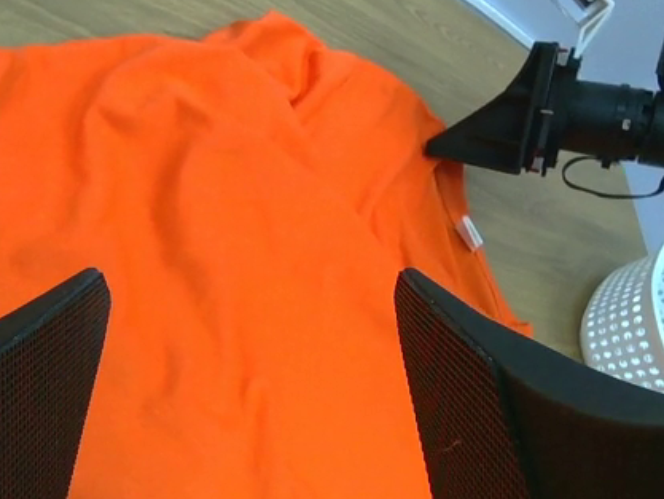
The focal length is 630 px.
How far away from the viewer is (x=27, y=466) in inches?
4.03

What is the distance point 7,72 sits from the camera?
11.29 inches

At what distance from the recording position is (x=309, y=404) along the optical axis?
1.231 feet

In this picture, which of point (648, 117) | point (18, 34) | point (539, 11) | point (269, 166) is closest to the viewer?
point (18, 34)

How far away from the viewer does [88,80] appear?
320 millimetres

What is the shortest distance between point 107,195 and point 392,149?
0.816 feet

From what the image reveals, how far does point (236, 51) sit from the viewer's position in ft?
1.277

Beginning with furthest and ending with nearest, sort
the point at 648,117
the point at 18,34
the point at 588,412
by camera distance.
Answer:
1. the point at 648,117
2. the point at 18,34
3. the point at 588,412

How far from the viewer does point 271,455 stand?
1.125ft

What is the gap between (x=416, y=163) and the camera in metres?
0.513

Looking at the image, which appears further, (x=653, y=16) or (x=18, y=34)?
(x=653, y=16)

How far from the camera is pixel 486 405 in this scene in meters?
0.092

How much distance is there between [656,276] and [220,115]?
1.505 feet

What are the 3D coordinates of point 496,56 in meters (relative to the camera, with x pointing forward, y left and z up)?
(0.732, -0.190, 0.226)

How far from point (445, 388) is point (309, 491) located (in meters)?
0.267

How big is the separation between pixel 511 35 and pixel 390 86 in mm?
350

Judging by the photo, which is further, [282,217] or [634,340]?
[634,340]

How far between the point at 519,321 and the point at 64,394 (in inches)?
20.15

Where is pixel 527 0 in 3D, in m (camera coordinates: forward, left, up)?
(0.770, -0.241, 0.307)

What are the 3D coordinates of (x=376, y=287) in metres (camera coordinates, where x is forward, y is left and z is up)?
(0.437, -0.030, -0.026)

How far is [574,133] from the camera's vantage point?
478mm

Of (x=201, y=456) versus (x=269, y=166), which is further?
(x=269, y=166)

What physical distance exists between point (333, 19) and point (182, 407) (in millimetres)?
352
